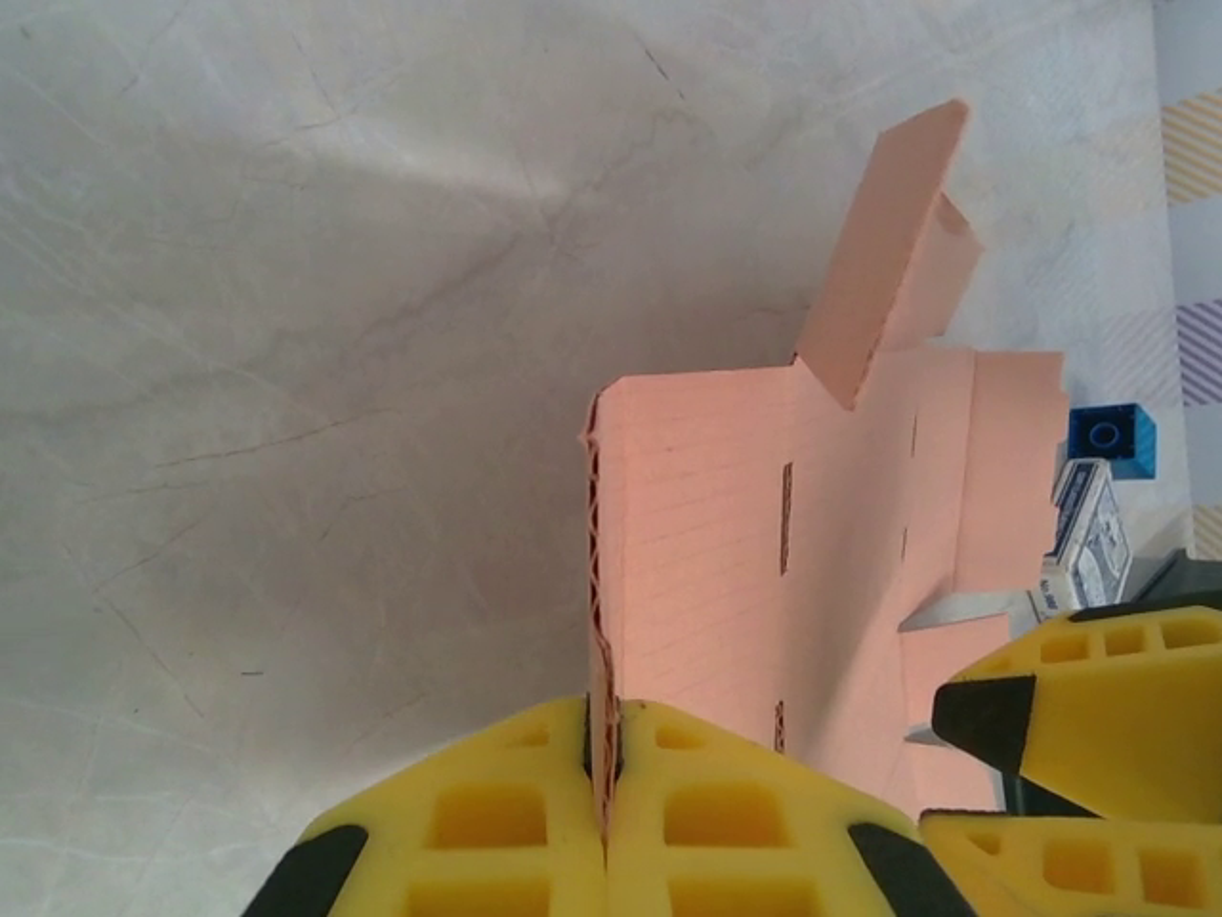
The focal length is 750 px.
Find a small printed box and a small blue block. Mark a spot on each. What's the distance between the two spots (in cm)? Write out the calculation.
Small printed box: pixel (1083, 574), depth ≈ 35.5 cm
Small blue block: pixel (1117, 434), depth ≈ 39.3 cm
Difference in the image plane ≈ 8.1 cm
Depth difference = 39.3 - 35.5 = 3.8 cm
Distance = sqrt(difference in the image plane^2 + depth difference^2) = sqrt(8.1^2 + 3.8^2) = 8.9 cm
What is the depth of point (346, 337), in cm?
14.3
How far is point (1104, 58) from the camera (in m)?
0.50
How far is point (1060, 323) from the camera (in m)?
0.41
